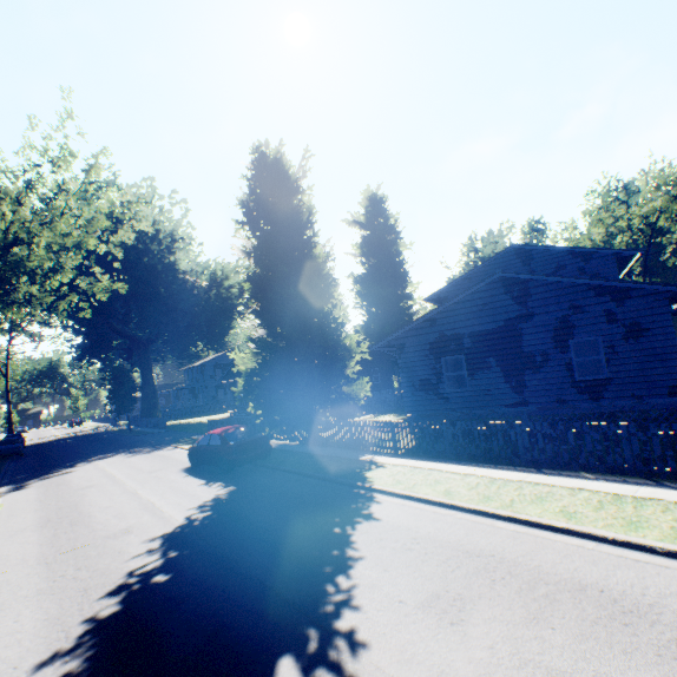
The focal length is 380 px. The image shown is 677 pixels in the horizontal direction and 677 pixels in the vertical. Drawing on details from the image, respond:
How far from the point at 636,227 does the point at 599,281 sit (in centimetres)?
4054

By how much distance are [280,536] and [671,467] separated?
8.68 metres

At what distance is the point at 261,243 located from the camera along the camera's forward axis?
18.8 m

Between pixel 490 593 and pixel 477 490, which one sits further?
pixel 477 490

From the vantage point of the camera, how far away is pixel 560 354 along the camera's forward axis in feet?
49.1

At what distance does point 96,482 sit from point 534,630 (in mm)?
17834

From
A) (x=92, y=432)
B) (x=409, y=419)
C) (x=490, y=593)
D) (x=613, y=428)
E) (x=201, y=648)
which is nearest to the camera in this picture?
(x=201, y=648)

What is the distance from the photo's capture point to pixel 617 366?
14.0 metres

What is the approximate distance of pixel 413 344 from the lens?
708 inches

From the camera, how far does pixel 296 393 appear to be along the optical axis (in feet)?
55.2

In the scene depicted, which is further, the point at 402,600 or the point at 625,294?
the point at 625,294

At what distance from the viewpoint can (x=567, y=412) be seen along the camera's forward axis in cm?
1486

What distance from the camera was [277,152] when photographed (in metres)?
19.0

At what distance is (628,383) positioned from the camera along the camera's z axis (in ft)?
45.5

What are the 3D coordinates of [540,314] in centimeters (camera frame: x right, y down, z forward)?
(811, -96, 1533)

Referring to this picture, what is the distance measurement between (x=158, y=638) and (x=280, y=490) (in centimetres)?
661

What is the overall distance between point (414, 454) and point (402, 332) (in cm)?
613

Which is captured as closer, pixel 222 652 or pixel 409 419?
pixel 222 652

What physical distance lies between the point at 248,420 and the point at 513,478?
17.9m

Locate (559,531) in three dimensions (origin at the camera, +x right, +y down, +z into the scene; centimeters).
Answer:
(396, 346, 673)

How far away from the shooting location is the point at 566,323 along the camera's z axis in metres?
14.9

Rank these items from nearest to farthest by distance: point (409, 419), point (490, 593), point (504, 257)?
point (490, 593), point (409, 419), point (504, 257)

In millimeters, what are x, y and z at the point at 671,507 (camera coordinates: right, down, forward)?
(6078, 3096, 6904)
